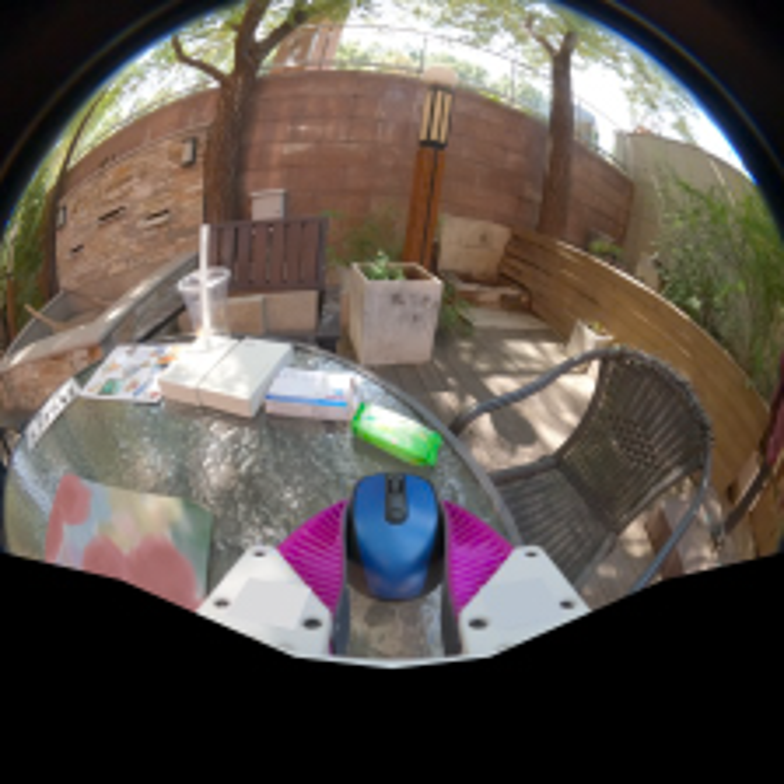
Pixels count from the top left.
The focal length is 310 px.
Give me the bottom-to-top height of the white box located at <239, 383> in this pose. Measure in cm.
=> 2.6
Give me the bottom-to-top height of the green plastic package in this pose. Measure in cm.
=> 1.9
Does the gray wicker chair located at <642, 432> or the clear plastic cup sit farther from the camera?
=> gray wicker chair
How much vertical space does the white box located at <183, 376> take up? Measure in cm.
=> 2.8
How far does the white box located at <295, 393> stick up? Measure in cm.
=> 1.8
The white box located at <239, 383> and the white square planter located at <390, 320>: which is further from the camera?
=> white square planter
